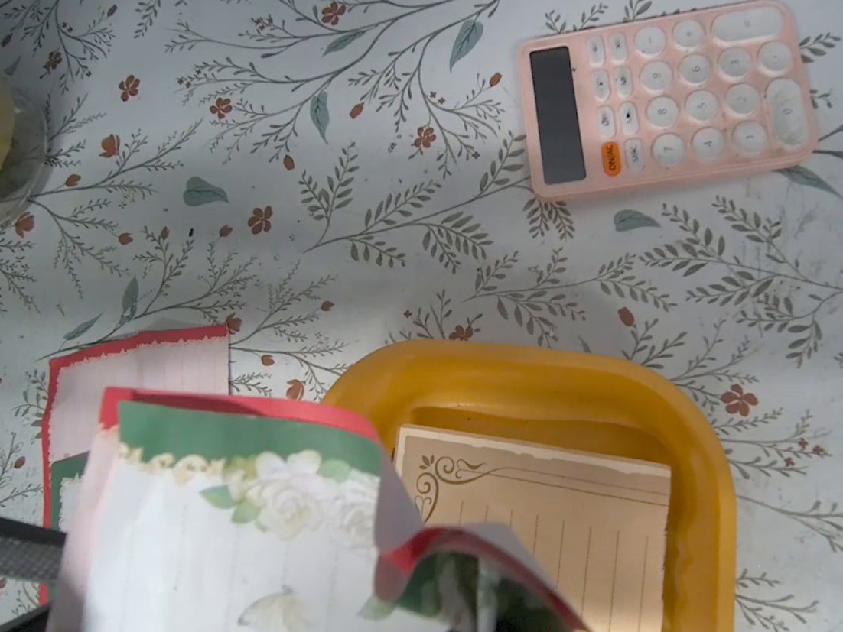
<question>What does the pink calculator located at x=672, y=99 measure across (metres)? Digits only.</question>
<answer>0.09</answer>
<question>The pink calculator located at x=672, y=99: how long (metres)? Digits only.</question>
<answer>0.14</answer>
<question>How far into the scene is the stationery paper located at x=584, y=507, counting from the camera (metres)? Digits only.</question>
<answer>0.24</answer>
